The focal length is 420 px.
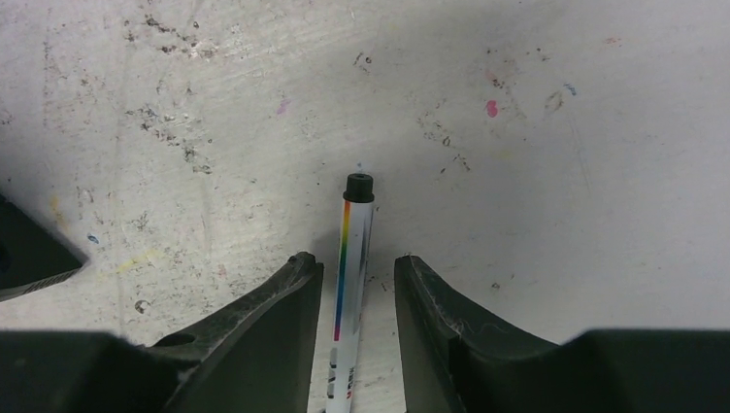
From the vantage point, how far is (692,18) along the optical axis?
0.428 feet

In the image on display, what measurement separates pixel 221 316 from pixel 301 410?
0.035 metres

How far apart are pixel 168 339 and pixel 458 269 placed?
10.9 centimetres

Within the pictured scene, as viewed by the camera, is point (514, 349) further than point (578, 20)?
No

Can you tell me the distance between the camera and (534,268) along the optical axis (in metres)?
0.158

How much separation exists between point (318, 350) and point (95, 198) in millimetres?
100

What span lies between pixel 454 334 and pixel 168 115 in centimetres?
11.7

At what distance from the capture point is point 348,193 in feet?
0.463

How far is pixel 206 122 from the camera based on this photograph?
0.459ft

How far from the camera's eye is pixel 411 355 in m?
0.101

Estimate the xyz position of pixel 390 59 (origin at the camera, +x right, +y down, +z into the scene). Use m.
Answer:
(0.008, -0.047, 0.134)

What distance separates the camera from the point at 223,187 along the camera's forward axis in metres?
0.147

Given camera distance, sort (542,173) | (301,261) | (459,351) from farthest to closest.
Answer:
(542,173) → (301,261) → (459,351)

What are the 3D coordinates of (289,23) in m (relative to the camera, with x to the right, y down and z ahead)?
(-0.023, -0.057, 0.130)

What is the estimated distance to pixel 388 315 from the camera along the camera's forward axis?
16.4 centimetres

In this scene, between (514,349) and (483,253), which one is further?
(483,253)

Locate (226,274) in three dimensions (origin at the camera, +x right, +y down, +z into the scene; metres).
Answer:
(-0.052, 0.026, 0.158)

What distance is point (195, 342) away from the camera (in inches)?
2.68

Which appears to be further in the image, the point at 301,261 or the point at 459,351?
the point at 301,261

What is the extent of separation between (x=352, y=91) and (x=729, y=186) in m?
0.137

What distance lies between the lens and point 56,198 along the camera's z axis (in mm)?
148

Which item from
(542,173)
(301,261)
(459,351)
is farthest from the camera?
(542,173)
